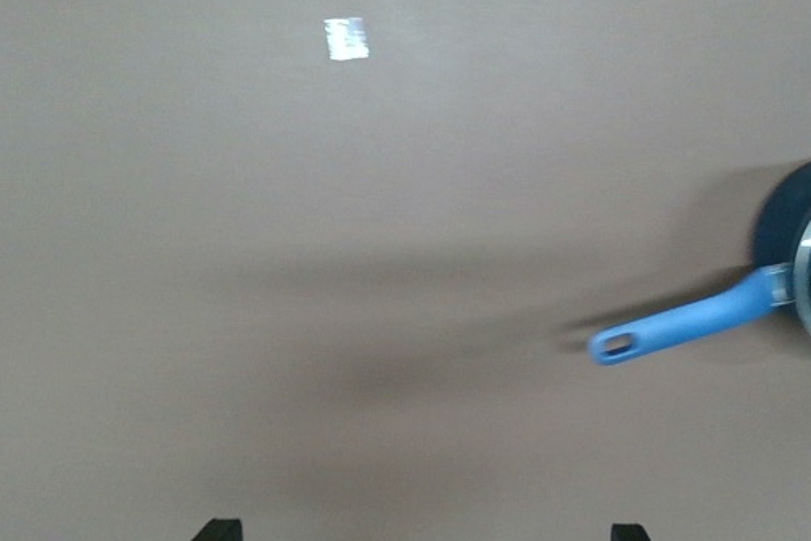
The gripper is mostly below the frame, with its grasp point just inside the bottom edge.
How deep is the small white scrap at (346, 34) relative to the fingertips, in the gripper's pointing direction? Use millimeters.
Something like 353 mm.
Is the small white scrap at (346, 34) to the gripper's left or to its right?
left
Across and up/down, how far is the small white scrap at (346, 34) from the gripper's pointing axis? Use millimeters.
It's 87 mm to the left and 242 mm up in the gripper's frame.
